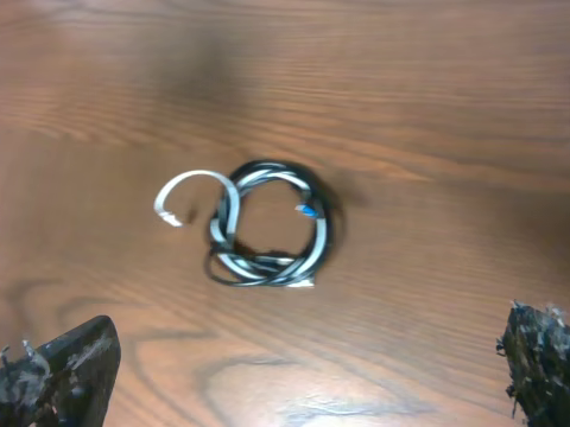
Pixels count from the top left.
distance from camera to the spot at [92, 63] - 592 mm
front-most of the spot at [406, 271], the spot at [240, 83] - the spot at [406, 271]
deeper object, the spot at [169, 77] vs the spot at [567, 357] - the spot at [169, 77]
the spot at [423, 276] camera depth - 312 mm
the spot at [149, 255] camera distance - 430 mm
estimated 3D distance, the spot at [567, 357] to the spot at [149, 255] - 414 mm
